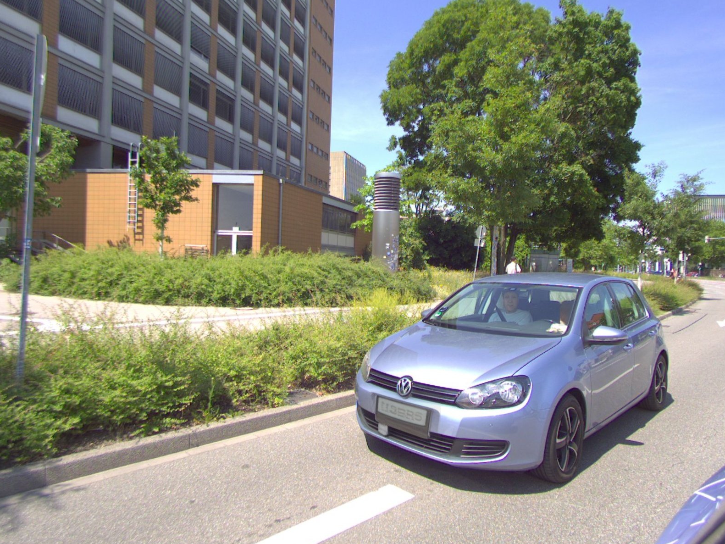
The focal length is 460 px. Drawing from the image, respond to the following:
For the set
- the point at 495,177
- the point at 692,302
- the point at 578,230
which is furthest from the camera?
the point at 578,230

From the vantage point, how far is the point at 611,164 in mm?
29051

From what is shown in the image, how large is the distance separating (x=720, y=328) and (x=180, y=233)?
798 inches

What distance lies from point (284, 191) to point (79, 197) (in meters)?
10.3

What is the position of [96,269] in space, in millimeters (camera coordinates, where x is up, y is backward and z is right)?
(55, -13127, -7859)

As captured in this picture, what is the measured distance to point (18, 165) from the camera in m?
17.8

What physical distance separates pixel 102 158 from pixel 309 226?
42.1 feet

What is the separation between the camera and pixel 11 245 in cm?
2296

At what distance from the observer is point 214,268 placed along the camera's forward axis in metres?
13.0

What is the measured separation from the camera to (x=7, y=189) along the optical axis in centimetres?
1673

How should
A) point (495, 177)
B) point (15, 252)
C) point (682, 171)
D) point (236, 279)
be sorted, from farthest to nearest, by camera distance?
point (682, 171) > point (15, 252) > point (236, 279) > point (495, 177)

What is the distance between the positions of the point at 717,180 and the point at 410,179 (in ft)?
62.7

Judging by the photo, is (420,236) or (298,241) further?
(420,236)

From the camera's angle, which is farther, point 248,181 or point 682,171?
point 682,171

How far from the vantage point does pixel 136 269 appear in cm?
1311

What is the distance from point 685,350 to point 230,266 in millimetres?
10470

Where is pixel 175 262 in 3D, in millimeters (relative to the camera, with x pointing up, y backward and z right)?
(272, -13434, -5608)

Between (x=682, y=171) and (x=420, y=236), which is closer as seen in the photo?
(x=682, y=171)

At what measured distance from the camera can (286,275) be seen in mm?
13123

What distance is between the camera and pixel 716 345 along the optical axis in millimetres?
9836

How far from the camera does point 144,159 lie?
47.3 feet

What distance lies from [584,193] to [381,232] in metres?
15.4

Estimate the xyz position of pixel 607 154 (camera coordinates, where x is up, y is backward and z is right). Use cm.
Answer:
(662, -2723, 1431)
